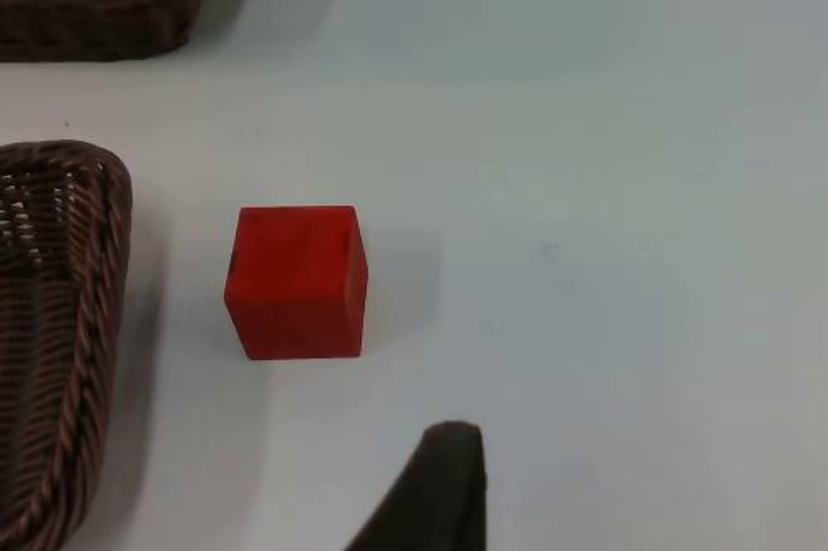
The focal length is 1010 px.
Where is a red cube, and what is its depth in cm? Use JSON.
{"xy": [296, 284], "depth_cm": 40.6}
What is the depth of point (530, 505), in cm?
39.9
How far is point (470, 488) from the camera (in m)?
0.094
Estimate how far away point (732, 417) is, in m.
0.423
